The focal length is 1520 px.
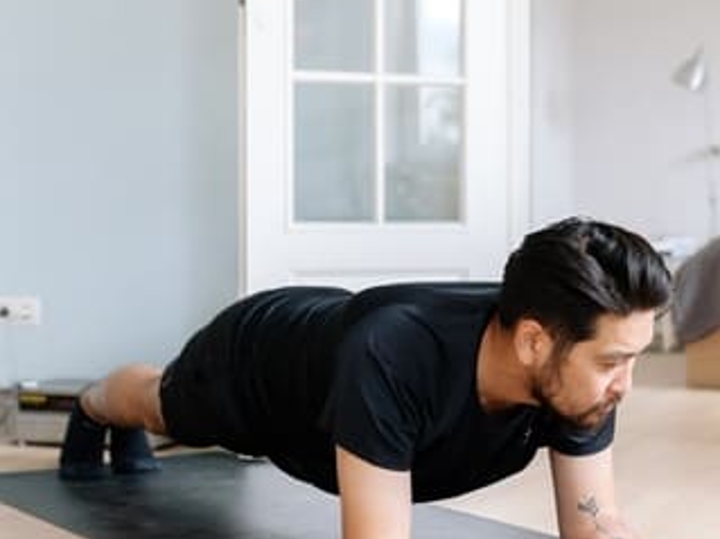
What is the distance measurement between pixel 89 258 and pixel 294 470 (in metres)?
2.20

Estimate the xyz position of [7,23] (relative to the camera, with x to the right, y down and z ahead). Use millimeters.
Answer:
(-1029, -721, 4511)

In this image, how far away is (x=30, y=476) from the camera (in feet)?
11.1

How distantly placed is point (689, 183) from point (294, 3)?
409 cm

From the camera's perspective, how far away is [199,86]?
4465 mm

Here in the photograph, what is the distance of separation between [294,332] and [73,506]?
90cm

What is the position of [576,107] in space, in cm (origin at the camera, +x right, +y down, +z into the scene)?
(115, -86, 799)

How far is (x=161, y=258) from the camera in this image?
14.7 feet

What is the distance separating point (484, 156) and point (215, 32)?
89 centimetres

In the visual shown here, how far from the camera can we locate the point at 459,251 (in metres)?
4.21

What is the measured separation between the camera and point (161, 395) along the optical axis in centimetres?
272

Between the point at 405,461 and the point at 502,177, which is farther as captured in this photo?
the point at 502,177

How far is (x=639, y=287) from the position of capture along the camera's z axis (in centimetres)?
180

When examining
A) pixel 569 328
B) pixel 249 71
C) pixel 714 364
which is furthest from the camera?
pixel 714 364

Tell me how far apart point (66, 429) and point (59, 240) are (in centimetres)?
106

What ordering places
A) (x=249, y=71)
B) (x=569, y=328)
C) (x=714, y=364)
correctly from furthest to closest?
(x=714, y=364) > (x=249, y=71) > (x=569, y=328)

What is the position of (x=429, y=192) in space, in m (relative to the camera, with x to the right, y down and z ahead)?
(0.20, -0.22, 4.25)

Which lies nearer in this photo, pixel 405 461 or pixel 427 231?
pixel 405 461

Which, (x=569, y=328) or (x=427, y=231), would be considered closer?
(x=569, y=328)

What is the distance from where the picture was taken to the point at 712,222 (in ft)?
25.2

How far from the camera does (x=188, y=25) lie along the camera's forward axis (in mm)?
4454

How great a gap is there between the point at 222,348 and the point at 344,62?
5.99 ft

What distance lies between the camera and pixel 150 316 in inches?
177
